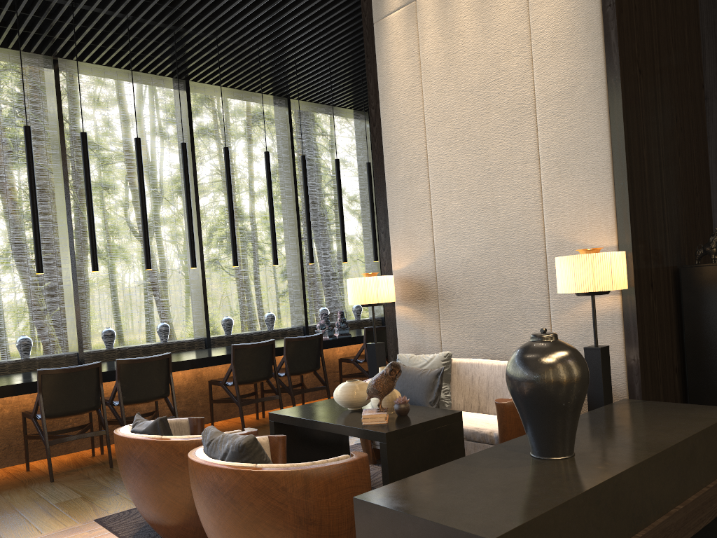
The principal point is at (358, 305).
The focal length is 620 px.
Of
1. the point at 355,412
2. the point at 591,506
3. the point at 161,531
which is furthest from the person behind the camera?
the point at 355,412

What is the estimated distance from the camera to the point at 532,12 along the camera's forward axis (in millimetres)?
3971

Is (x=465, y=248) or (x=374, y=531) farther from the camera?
(x=465, y=248)

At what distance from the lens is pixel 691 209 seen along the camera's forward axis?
415cm

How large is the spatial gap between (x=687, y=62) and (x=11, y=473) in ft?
19.1

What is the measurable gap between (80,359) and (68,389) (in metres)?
2.08

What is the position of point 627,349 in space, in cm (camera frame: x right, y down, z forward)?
(159, 26, 366)

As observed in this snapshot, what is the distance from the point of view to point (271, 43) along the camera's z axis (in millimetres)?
6706

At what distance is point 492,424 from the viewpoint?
3.73 meters

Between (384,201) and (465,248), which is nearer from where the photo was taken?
(465,248)

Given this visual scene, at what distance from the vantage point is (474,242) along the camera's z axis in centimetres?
445

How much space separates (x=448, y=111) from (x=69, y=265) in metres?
4.41

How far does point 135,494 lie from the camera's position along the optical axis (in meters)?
3.04

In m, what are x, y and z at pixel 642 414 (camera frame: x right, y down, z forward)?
(1.36, 0.52, 2.96)

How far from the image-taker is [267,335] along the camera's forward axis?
27.1 ft

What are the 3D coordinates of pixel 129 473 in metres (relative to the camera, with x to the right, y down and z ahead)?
(-1.11, 0.81, 3.01)

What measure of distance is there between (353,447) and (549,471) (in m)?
2.77

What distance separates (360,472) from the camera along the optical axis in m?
2.46

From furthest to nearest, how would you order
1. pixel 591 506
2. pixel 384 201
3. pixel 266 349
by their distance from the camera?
pixel 266 349 → pixel 384 201 → pixel 591 506

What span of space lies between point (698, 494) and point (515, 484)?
0.96m

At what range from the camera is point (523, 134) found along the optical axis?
4.09 meters

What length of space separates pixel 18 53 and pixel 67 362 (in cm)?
323

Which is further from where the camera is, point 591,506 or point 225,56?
point 225,56
